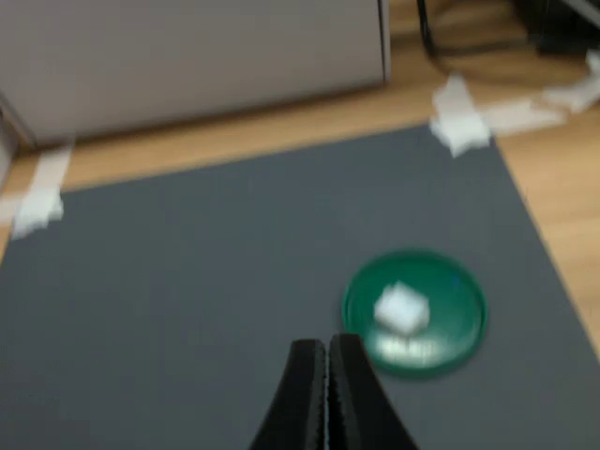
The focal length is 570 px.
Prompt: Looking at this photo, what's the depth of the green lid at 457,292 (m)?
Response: About 0.343 m from the camera.

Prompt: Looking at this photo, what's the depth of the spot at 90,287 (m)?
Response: About 0.406 m from the camera.

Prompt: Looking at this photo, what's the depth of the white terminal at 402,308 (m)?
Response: About 0.337 m from the camera.

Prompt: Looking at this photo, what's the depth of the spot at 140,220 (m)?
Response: About 0.441 m from the camera.

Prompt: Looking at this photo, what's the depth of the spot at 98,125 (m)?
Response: About 0.514 m from the camera.

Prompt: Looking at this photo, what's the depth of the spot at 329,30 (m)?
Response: About 0.459 m from the camera.

